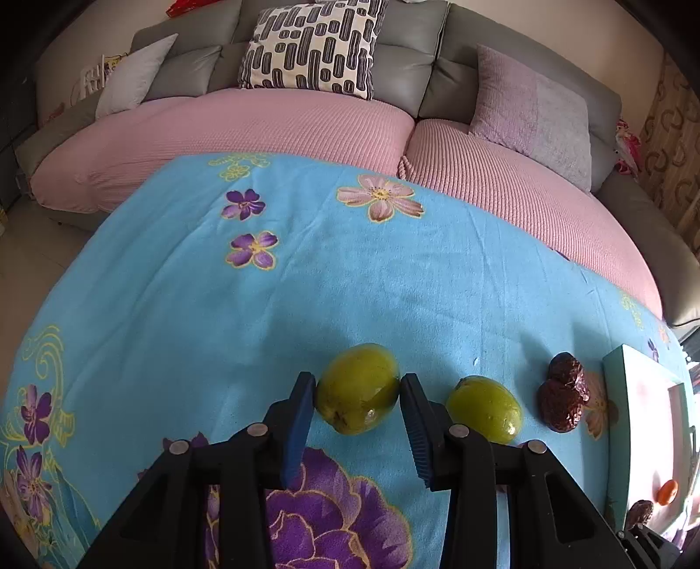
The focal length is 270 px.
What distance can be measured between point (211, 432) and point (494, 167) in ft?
1.774

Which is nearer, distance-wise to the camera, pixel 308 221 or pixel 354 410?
pixel 354 410

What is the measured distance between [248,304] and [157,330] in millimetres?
68

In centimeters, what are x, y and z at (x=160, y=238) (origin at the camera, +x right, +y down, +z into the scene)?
(-16.7, -6.1, 18.2)

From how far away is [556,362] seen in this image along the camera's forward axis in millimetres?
167

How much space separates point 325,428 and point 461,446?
0.277 feet

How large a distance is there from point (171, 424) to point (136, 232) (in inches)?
7.09

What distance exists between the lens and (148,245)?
17.6 cm

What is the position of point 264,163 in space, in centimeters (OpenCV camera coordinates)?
(-10.3, -16.6, 26.2)

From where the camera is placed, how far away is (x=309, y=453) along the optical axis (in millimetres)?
125

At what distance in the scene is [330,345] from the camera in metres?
0.164

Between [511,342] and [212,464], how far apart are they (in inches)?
8.30

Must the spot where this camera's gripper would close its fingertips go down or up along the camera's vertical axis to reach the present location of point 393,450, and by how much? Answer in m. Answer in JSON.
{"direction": "down", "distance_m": 0.043}

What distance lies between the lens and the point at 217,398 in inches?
5.13

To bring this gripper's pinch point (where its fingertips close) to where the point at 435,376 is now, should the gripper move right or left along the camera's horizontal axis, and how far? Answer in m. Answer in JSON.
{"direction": "right", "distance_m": 0.052}

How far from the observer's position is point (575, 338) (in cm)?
20.3

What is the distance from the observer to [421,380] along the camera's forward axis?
0.528 ft

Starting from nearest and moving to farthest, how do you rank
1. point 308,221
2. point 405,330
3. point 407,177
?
point 405,330 → point 308,221 → point 407,177

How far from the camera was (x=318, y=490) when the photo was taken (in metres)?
0.114

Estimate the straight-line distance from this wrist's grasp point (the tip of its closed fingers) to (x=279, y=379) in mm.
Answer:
46

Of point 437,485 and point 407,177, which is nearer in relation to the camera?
point 437,485

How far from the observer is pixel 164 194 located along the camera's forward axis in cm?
21.4

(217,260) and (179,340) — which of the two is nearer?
(179,340)

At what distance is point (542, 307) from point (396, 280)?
152mm

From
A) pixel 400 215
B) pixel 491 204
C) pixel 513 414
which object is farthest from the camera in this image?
pixel 491 204

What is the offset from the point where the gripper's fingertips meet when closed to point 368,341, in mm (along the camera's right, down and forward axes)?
(9, -14, 39)

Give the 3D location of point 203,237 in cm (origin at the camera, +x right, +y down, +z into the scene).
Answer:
(-12.5, -6.0, 19.1)
